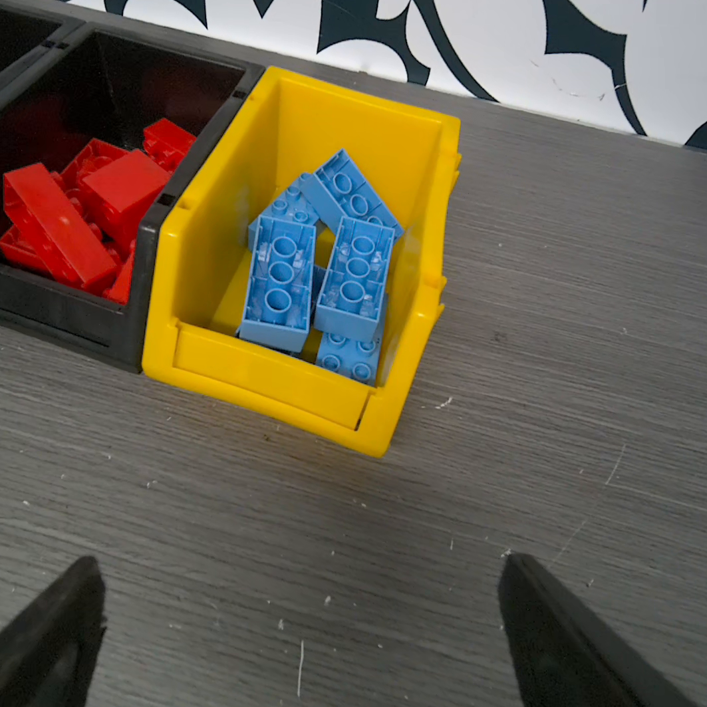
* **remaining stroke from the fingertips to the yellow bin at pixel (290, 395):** 10.7 cm
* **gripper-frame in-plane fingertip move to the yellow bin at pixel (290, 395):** Left: 0.6 cm, then down: 3.2 cm
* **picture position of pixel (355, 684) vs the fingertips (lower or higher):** Lower
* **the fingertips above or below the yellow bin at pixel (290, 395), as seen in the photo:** Below
